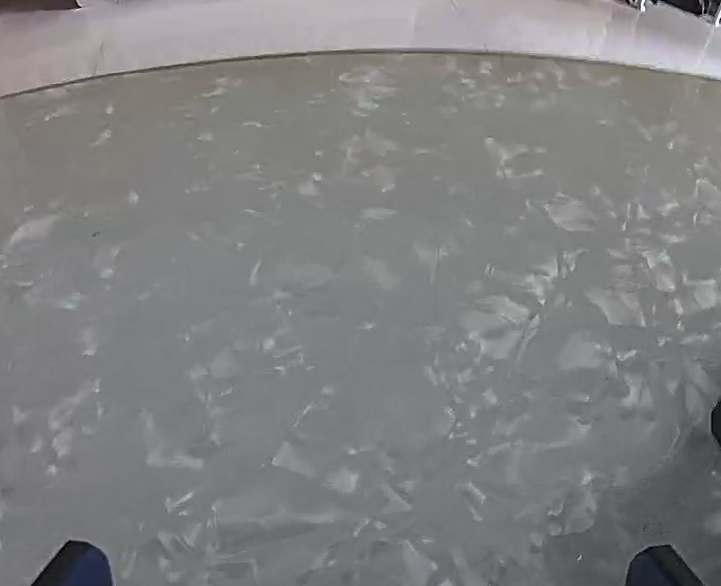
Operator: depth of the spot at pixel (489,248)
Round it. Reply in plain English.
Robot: Somewhere near 23 cm.
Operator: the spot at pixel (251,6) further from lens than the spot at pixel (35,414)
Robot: Yep.
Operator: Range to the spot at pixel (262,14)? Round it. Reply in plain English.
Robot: 114 cm.
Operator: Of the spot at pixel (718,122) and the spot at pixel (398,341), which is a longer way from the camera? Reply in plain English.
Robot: The spot at pixel (718,122) is the more distant one.
